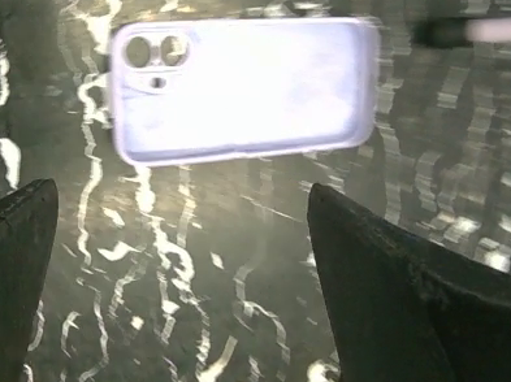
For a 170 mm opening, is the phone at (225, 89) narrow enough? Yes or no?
yes

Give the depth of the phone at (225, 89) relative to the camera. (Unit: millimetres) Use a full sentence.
Judging by eye, the phone at (225, 89) is 284 mm from the camera.

